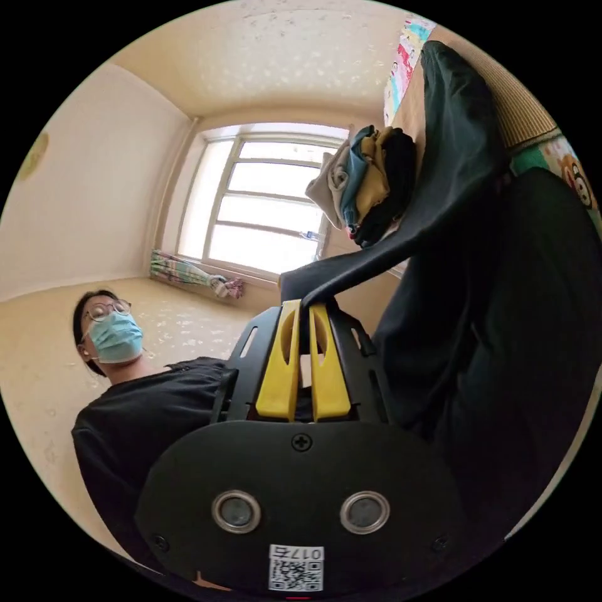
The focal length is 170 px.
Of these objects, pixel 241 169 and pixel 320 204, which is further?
pixel 241 169

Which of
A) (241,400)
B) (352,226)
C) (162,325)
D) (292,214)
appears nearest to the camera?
(241,400)

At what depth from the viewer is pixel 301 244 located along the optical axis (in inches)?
65.68

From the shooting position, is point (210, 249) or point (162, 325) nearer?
point (162, 325)

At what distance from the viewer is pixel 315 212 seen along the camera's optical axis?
5.209 feet

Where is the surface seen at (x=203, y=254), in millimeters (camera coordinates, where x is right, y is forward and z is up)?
(-1197, 1926, 655)

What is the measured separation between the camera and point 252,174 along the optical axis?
64.60 inches

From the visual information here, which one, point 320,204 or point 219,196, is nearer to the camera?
point 320,204

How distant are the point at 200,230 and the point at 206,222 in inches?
4.92

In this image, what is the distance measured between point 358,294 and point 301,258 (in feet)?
2.157

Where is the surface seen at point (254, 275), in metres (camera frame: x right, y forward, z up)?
(-0.474, 1.761, 0.328)

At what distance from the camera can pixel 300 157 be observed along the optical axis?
150.4 centimetres

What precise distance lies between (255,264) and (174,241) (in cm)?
132.5

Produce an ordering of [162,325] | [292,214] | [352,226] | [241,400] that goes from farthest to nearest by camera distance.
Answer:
[292,214] → [162,325] → [352,226] → [241,400]

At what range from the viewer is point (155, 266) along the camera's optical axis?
67.62 inches

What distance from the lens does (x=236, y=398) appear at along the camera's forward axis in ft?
0.201

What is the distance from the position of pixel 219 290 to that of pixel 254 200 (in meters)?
1.062

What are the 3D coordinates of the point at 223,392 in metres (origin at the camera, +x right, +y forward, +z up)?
(-0.032, 0.064, -0.036)

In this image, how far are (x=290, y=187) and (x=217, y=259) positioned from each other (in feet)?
3.795

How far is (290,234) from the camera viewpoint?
167.0 centimetres

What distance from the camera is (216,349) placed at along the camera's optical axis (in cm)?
90.1

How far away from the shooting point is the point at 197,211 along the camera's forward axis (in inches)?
73.24

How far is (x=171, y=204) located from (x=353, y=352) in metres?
2.657
